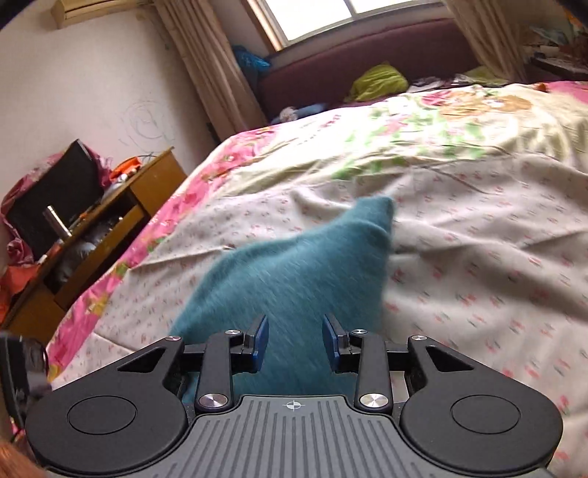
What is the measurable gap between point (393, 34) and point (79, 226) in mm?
2154

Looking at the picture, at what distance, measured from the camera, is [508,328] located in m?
0.177

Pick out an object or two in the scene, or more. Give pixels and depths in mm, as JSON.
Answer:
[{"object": "pink floral quilt", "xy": [441, 121], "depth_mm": 516}, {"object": "yellow-green cloth", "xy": [379, 81], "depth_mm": 1399}, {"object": "maroon headboard", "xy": [368, 48], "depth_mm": 1415}, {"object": "cherry sheet", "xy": [478, 257], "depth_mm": 231}, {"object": "wooden nightstand", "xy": [110, 221], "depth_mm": 1132}]

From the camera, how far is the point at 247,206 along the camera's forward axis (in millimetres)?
503

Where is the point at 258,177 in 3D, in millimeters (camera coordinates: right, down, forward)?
(-86, -178, 614)

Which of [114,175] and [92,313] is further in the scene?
[114,175]

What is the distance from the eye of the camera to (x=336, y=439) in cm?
4.5

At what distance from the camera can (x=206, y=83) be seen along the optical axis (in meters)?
1.848

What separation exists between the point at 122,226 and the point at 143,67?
58.07 inches

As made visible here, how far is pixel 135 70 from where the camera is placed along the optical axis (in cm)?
150.3

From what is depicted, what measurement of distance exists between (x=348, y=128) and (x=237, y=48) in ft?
5.906

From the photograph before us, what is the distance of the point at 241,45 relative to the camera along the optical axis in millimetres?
1775

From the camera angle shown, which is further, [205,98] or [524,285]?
[205,98]

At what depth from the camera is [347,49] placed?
1.478 meters

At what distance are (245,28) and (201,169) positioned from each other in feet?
5.352

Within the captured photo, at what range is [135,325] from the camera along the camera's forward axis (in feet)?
1.354

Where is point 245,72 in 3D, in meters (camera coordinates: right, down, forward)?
(-0.401, -1.466, 1.830)

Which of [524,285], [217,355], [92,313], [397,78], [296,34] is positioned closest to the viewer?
[217,355]
